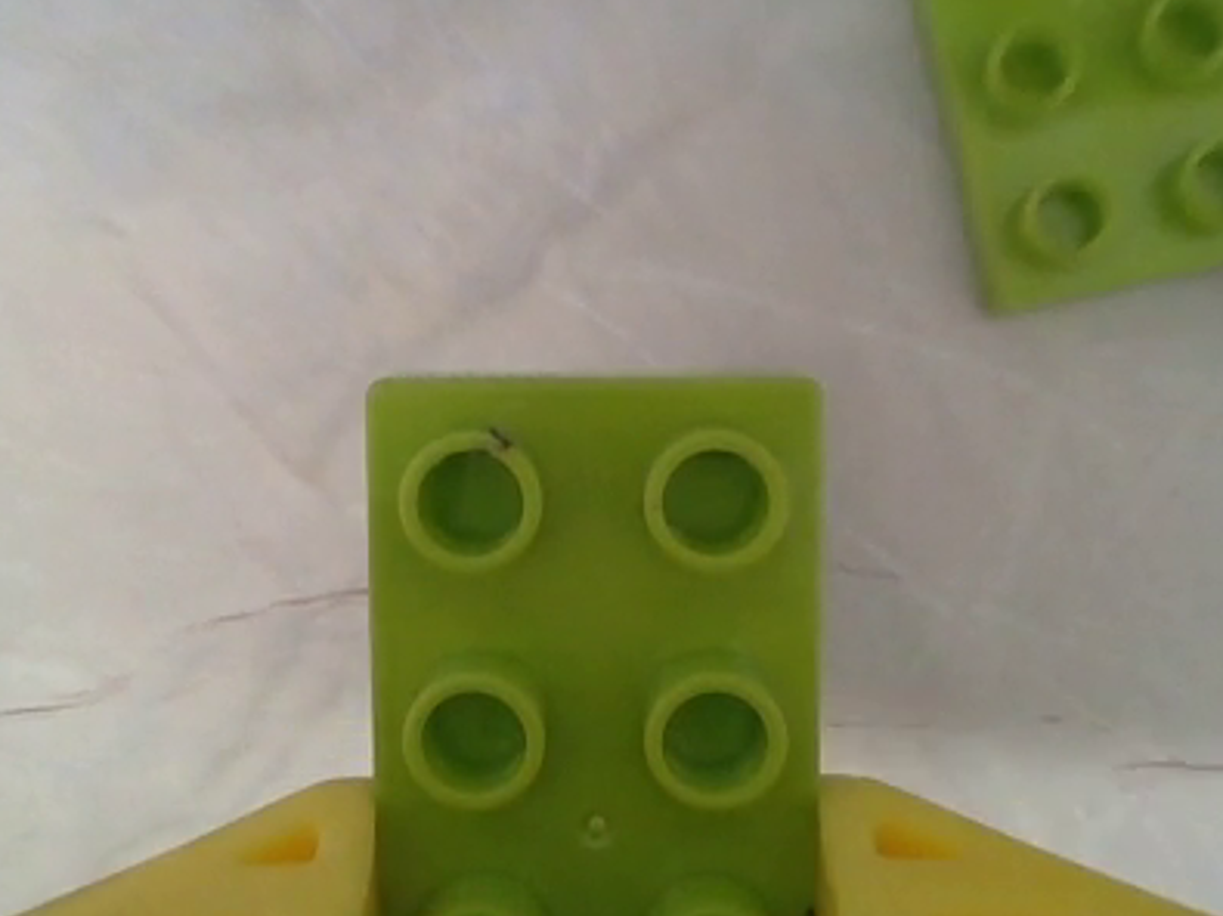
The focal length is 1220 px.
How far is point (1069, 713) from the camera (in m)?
0.137
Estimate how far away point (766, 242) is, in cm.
14.3
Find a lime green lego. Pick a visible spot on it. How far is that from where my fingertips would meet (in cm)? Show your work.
Where the fingertips would meet: pixel (596, 853), depth ≈ 9.3 cm
Lime green lego: pixel (596, 546), depth ≈ 8.2 cm
Forward = object depth - fingertip depth = 8.2 - 9.3 = -1.1 cm
Right of the fingertips ≈ 0.0 cm
Down from the fingertips ≈ -2.5 cm
Distance = √(forward² + right² + down²) = √((-1.1)² + 0.0² + (-2.5)²) = 2.7 cm
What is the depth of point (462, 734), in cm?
8.4
